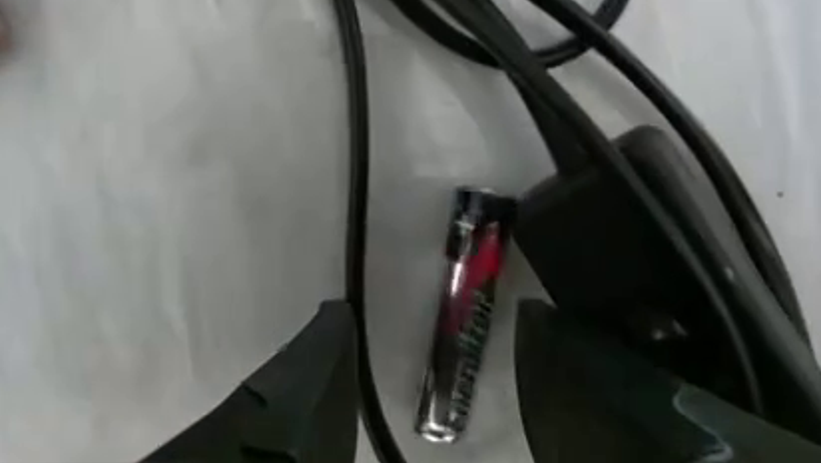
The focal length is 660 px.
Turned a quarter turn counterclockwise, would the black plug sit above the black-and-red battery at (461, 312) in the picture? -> yes
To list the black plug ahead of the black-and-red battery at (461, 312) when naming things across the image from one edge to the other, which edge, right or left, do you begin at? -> right
